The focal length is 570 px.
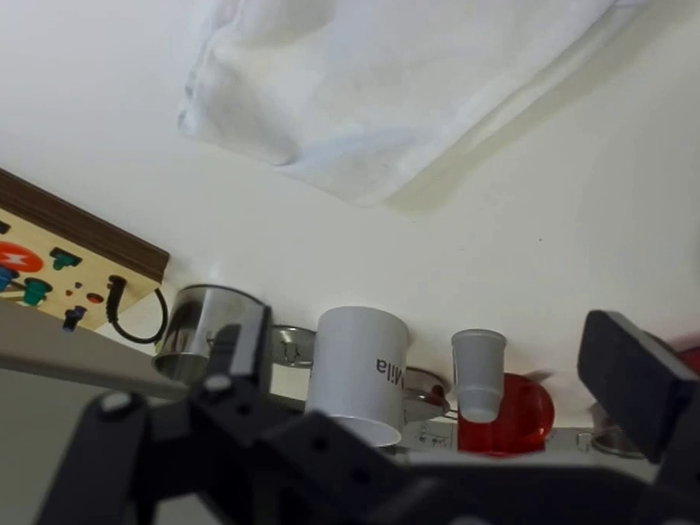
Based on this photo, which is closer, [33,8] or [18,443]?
[33,8]

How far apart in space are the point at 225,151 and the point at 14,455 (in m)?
1.452

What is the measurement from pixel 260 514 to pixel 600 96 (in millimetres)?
265

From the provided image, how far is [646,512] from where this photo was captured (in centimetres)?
8.0

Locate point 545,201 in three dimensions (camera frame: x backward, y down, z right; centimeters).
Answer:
(-35.9, -3.8, 12.1)

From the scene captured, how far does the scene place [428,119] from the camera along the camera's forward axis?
310mm

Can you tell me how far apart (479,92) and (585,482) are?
233 mm

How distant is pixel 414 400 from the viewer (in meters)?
0.580

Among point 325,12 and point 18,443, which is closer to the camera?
point 325,12

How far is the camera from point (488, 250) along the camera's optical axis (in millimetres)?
410

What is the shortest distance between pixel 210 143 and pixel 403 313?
0.248 metres

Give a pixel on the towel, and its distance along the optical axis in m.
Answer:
(379, 78), 0.290 m

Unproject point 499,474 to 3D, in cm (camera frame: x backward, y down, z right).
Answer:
(-9.6, 3.5, 2.5)

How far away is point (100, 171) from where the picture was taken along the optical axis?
37.8 cm

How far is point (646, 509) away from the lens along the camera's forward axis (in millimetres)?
80

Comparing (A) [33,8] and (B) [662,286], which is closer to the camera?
(A) [33,8]

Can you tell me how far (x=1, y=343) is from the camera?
151.7 centimetres

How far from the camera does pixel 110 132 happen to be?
344 mm
